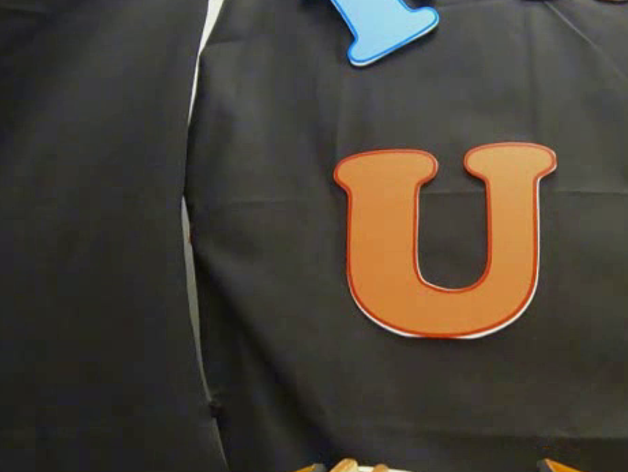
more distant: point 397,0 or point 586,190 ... Point 397,0
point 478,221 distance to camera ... 19.9 inches
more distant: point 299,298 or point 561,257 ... Point 299,298
